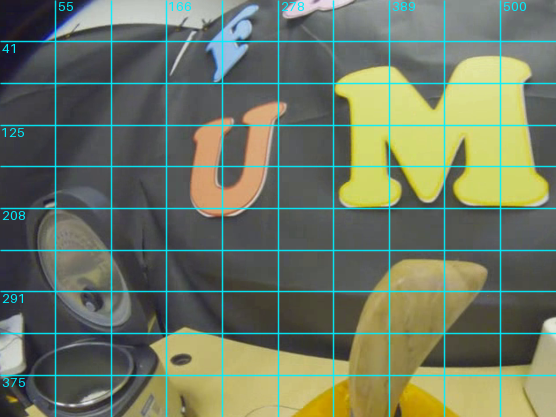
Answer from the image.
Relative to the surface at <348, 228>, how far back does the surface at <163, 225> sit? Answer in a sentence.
Compared with the surface at <348, 228>, the surface at <163, 225> is farther from the lens by 15.0 inches.
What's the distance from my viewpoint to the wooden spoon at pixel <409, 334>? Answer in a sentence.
The range from the camera to the wooden spoon at pixel <409, 334> is 2.8 inches.
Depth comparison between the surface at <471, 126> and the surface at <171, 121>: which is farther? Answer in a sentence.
Between the surface at <471, 126> and the surface at <171, 121>, the object deeper in the scene is the surface at <171, 121>.
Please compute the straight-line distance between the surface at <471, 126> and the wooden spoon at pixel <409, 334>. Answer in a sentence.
The direct distance between the surface at <471, 126> and the wooden spoon at pixel <409, 334> works out to 17.0 inches.
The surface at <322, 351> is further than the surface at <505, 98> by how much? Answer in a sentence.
The front-to-back separation from the surface at <505, 98> back to the surface at <322, 351> is 8.5 inches.
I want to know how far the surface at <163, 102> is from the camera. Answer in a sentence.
The camera sees the surface at <163, 102> at a depth of 38.4 inches.
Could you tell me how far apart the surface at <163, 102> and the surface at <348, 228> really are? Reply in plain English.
Straight-line distance, the surface at <163, 102> to the surface at <348, 228>: 35.7 inches.
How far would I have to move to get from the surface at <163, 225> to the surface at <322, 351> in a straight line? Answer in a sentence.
The estimated distance from the surface at <322, 351> to the surface at <163, 225> is 25.0 inches.
